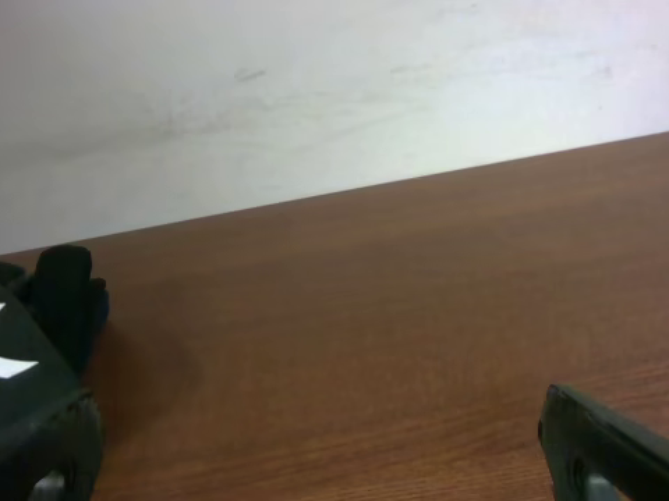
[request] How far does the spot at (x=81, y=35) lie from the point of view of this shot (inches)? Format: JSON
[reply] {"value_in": 20.0}
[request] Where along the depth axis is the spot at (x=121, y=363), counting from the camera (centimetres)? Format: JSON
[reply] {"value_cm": 38.5}
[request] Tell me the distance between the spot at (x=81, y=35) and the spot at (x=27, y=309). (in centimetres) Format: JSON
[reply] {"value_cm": 35.5}
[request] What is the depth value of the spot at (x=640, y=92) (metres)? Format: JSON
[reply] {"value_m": 0.600}
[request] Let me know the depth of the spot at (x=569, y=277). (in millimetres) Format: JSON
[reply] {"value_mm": 393}
